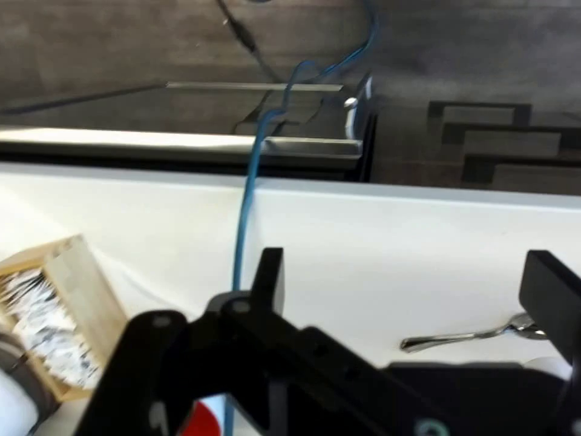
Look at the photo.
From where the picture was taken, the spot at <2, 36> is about 140 centimetres away.
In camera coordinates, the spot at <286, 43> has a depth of 121 centimetres.
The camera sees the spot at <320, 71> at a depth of 122 centimetres.
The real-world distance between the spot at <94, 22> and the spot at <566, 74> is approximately 129 centimetres.
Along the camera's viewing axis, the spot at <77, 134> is 53 centimetres out.
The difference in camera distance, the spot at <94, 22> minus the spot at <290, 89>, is 22 centimetres.
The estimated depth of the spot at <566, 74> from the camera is 108 centimetres.
